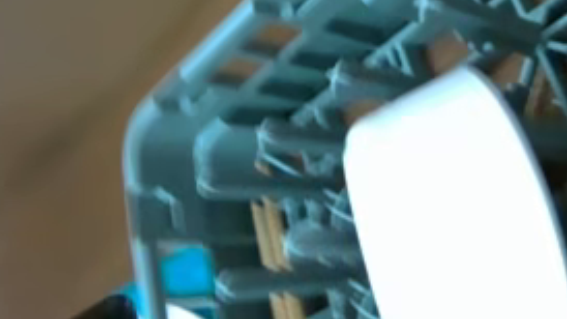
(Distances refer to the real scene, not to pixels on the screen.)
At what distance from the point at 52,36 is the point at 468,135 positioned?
0.43 meters

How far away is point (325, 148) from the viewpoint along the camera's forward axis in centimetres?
33.1

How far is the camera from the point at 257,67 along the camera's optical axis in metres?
0.36

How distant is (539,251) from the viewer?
192mm

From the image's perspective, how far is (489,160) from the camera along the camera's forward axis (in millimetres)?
206

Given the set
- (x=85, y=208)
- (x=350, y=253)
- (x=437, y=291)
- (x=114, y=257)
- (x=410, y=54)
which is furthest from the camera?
(x=85, y=208)

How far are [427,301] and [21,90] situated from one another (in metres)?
0.50

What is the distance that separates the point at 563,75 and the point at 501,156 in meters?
0.10

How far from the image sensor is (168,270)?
37.7 centimetres

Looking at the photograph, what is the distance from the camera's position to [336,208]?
35.9 cm

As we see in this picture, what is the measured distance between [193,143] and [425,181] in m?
0.21

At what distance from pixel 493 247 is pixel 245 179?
18.3cm

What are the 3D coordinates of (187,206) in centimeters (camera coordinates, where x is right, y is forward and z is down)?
(-5.2, 40.1, 2.5)

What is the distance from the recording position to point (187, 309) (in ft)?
1.23

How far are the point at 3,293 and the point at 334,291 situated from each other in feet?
1.95

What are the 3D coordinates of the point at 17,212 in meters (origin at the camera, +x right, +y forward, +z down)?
(-0.298, 0.840, 0.057)

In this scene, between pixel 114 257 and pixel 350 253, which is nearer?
pixel 350 253

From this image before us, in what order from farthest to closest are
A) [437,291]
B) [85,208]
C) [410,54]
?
[85,208], [410,54], [437,291]

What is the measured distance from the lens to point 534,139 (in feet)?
0.84

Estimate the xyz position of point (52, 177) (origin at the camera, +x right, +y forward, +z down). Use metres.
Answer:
(-0.239, 0.765, 0.016)

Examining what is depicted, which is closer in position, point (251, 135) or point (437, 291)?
point (437, 291)

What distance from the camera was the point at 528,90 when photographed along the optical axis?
11.23 inches
